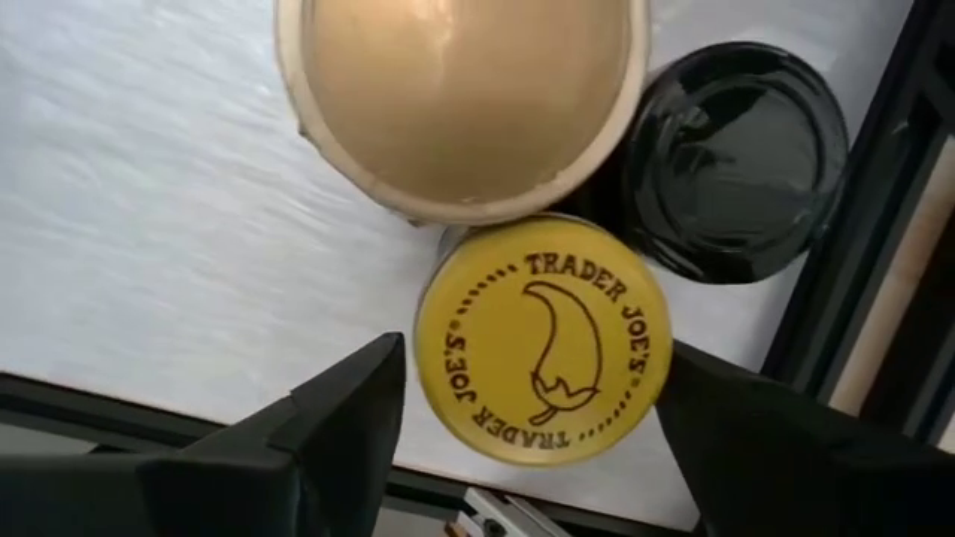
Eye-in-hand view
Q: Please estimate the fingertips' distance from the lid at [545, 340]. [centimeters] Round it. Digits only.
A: 2
